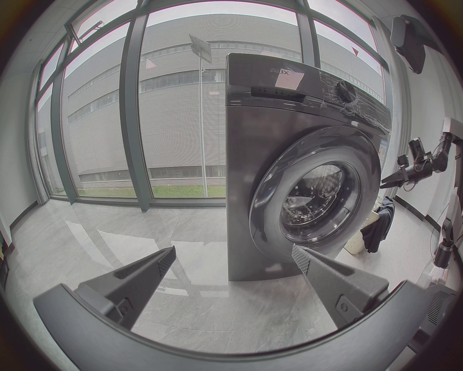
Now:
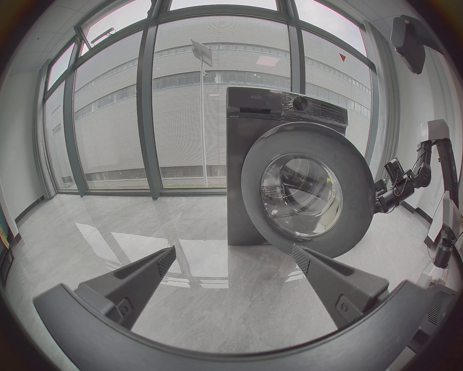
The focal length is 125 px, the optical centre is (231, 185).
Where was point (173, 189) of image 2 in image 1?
[167, 198]
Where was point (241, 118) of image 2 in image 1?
[252, 109]
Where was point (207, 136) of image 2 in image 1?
[206, 135]
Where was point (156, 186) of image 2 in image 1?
[145, 196]
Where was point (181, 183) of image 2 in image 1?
[174, 192]
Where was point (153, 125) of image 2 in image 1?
[143, 126]
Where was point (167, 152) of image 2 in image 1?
[157, 157]
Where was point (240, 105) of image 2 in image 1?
[250, 84]
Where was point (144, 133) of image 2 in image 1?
[128, 135]
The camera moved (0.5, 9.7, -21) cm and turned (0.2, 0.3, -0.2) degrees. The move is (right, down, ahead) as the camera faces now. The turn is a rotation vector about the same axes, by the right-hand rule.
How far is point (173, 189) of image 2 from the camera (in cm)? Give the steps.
Same point in image 1: (167, 198)
Lens distortion: small
Without the rotation = (167, 198) rotated by (-0.2, -0.3, 0.2) degrees = (166, 198)
Parallax in y = 198 − 189 = 9 px, too small to triangulate
Depth by eye ≈ 136.9 cm
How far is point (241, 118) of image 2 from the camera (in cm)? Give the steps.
Same point in image 1: (252, 109)
Lens distortion: too large to triangulate
Depth by eye ≈ 44.1 cm
